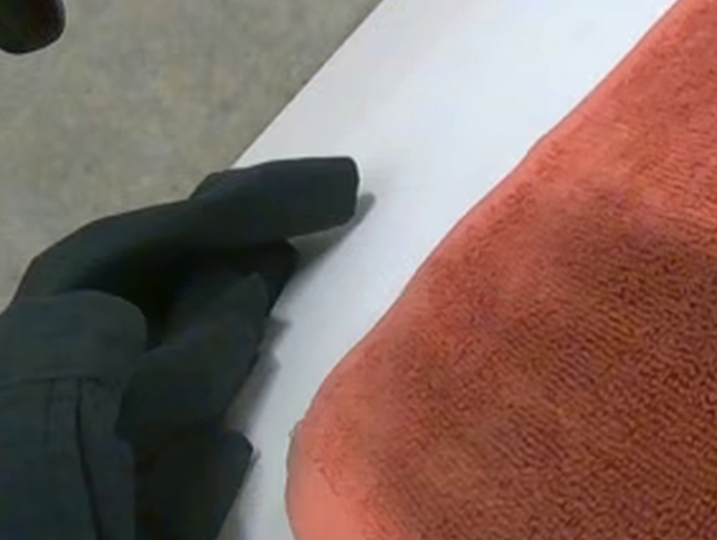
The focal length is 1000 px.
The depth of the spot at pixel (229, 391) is 35 cm.
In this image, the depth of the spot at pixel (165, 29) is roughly 63 cm.
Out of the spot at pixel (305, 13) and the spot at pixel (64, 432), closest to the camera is the spot at pixel (64, 432).
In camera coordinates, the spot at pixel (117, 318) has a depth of 28 cm.
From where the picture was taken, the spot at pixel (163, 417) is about 32 cm away.
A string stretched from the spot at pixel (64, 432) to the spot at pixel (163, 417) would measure 8 cm.
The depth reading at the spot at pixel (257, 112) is 66 cm.
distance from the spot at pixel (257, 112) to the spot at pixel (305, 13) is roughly 7 cm
